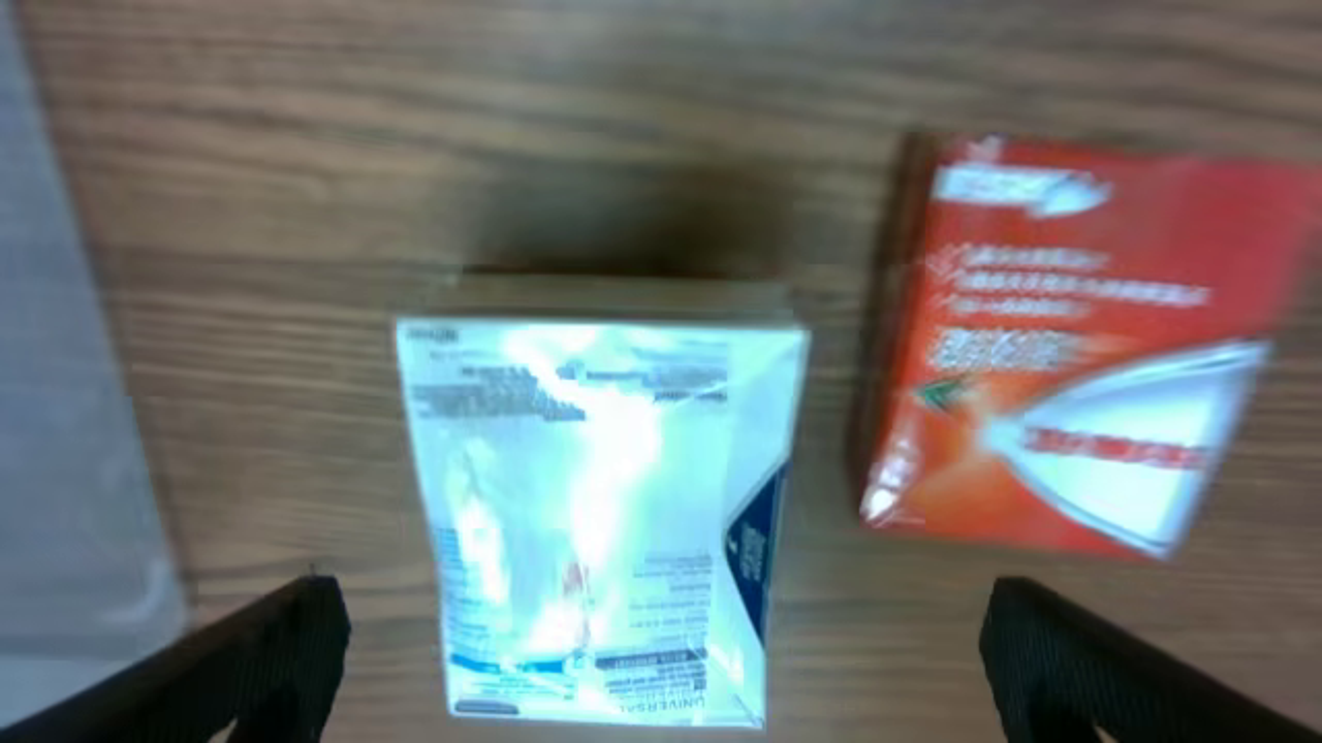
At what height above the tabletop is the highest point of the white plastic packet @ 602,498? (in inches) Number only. 2.1
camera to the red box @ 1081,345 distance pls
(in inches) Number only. 5.2
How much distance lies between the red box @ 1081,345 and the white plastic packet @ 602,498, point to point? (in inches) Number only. 3.9
